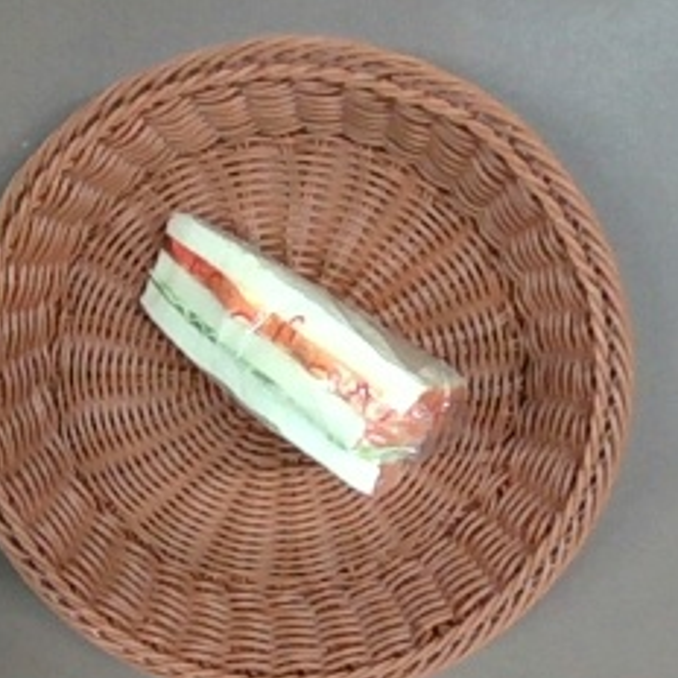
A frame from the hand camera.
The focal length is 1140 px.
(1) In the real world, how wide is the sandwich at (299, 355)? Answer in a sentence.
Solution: From the image, the width of the sandwich at (299, 355) is estimated at 0.055 metres.
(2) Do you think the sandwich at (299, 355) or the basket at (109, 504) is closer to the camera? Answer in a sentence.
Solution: Of the two, the sandwich at (299, 355) and the basket at (109, 504), the one nearest the camera is the sandwich.
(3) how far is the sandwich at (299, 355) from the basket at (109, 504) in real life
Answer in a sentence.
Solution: Taking depth into account, the basket at (109, 504) and the sandwich at (299, 355) are 0.156 metres apart.
